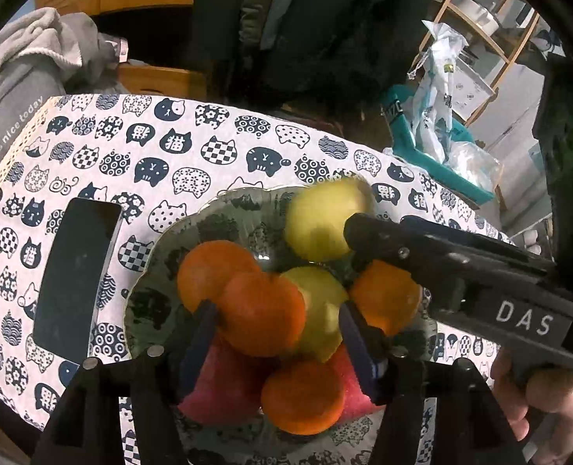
How much farther into the scene does point <392, 190> lie than point <309, 347>? Measure in centimetres. No need to be exact. Say it as you would aloud.
Answer: fourteen centimetres
Of point <452, 177> and point <237, 143>, which one is farther from the camera?
Answer: point <452, 177>
Distance of point <174, 127> from the lens? Measure in centimetres. No need to be exact. Say it as you would aloud.
Answer: twenty-four centimetres
What depth does the camera see point <262, 233> at? Measure in centimetres. No need to be exact. Say it as you would aloud.
Answer: twenty-three centimetres
How far is point <392, 190> located from point <309, 347>? Measure in centimetres. No need to be exact. Say it as you would aloud.
Answer: twenty-three centimetres
How far does point <137, 130> lie from the point of view of this shot? Measure in centimetres. No need to be exact. Say it as you would aloud.
Answer: twenty-three centimetres
